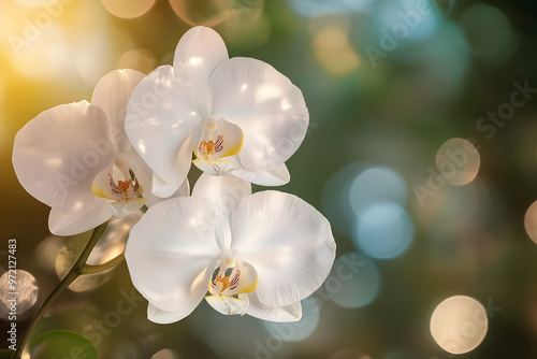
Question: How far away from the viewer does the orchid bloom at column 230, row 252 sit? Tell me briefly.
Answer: Roughly 378 mm from the viewpoint.

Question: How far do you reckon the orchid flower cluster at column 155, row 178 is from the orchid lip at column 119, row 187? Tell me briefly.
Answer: It's about 16 mm.

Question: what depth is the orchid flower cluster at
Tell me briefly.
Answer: I'd estimate 341 mm.

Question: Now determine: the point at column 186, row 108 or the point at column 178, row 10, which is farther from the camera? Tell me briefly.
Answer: The point at column 178, row 10, by depth.

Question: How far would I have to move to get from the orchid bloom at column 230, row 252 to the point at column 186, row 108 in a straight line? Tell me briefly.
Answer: That's roughly 73 mm.

